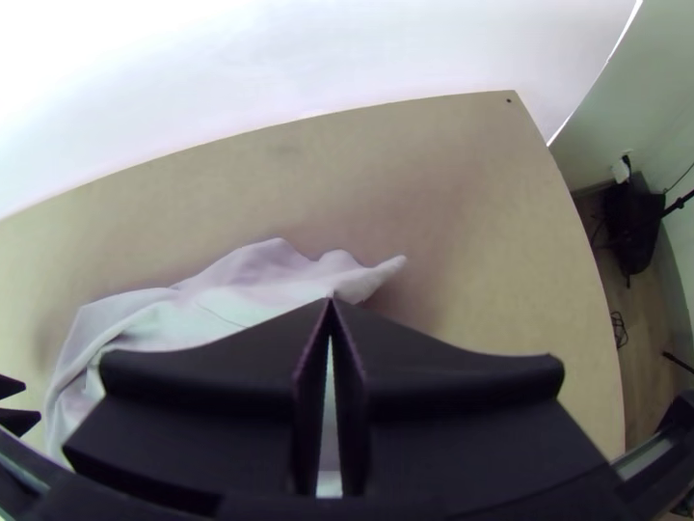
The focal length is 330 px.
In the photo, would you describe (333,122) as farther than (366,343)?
Yes

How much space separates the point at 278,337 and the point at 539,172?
371 mm

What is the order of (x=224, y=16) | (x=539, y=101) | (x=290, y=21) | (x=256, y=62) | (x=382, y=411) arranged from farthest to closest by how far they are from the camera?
(x=539, y=101)
(x=256, y=62)
(x=290, y=21)
(x=224, y=16)
(x=382, y=411)

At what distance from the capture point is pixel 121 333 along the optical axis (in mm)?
247

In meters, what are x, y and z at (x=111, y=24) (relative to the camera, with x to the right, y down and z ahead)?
(-0.219, -0.212, 0.188)

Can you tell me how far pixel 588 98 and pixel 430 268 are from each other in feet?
1.857

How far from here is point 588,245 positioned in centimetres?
30.4

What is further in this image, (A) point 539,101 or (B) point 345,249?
(A) point 539,101

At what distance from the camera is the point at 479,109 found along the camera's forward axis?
35.4 centimetres

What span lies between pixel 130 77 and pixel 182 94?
0.067m

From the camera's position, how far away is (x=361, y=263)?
312 millimetres

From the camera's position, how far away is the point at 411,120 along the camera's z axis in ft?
1.156

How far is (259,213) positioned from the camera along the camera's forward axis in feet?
1.082

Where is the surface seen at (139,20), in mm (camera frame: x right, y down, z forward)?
(-192, -215, 199)

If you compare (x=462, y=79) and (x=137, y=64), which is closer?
(x=137, y=64)

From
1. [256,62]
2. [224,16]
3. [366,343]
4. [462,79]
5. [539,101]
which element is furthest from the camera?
[539,101]

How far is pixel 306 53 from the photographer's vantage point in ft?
0.988

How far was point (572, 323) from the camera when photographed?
285 mm

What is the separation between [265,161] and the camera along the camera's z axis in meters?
0.346

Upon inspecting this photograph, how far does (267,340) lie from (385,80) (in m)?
0.387

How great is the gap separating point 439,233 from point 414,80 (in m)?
0.209

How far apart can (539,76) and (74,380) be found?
0.764 m

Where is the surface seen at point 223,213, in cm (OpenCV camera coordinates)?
(-13.1, -4.8, 33.2)
